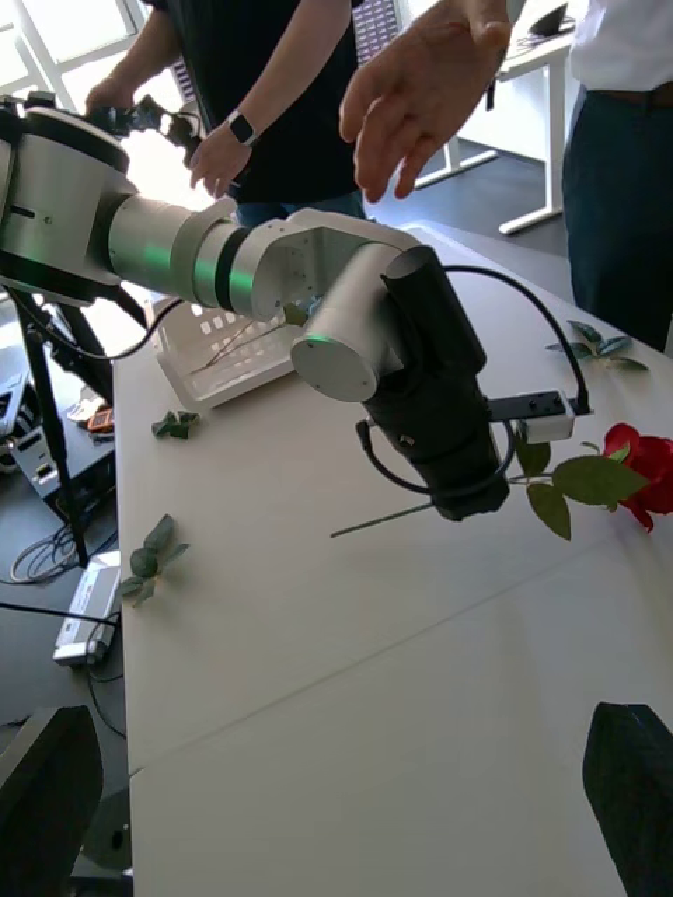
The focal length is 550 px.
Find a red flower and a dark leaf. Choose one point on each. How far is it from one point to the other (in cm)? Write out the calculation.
Red flower: pixel (648, 459), depth ~ 48.1 cm
Dark leaf: pixel (550, 506), depth ~ 48.8 cm
Difference in the image plane ~ 9.5 cm
Depth difference = 48.8 - 48.1 = 0.7 cm
Total distance = sqrt(difference in the image plane**2 + depth difference**2) = sqrt(9.5**2 + 0.7**2) = 9.5 cm
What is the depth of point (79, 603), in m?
1.574
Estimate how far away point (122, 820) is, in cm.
112.8
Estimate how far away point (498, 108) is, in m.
3.304
